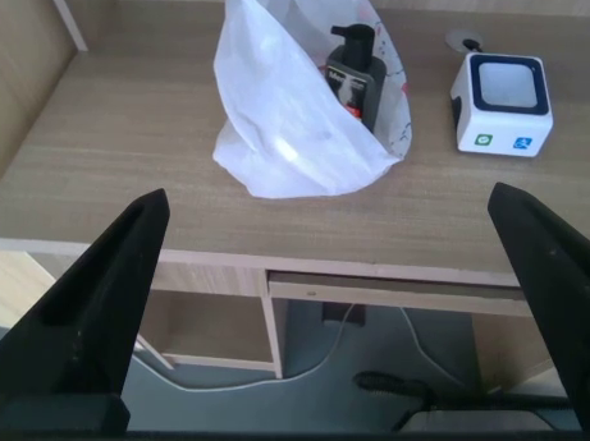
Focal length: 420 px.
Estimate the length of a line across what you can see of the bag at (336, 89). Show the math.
Real span ≈ 21.3 cm
Opposite edges: (219, 89), (405, 89)
Span in pixels = 405 - 219 = 186 px
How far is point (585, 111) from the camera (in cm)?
54.3
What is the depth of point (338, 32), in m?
0.421
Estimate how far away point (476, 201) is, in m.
0.462
